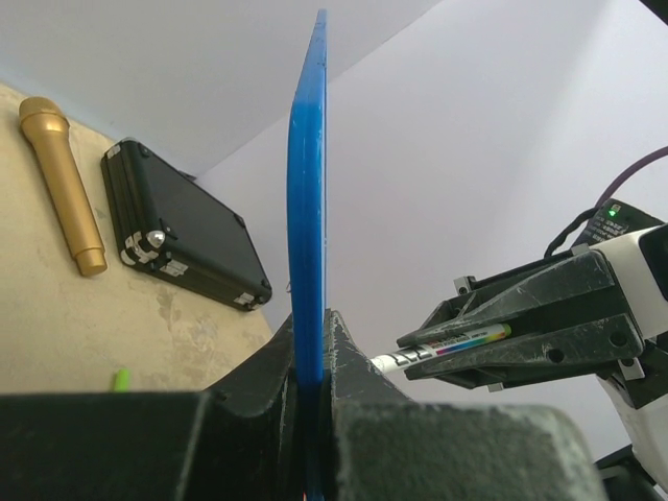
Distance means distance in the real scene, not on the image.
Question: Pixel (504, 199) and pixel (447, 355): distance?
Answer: approx. 64.5 centimeters

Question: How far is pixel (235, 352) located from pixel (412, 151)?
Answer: approx. 52.6 centimeters

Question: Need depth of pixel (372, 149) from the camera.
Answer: approx. 86.6 centimeters

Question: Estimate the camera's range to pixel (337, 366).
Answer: approx. 9.2 centimeters

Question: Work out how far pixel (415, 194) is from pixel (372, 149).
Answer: approx. 13.8 centimeters

